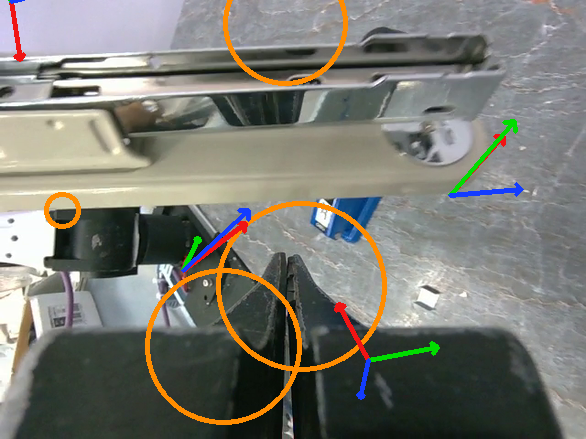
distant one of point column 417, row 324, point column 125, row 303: point column 125, row 303
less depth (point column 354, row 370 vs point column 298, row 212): point column 354, row 370
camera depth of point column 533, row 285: 204 mm
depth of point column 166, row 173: 110 mm
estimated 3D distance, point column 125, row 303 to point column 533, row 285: 600 mm
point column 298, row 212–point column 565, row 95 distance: 212 mm
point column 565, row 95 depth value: 198 mm
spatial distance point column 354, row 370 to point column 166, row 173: 94 mm
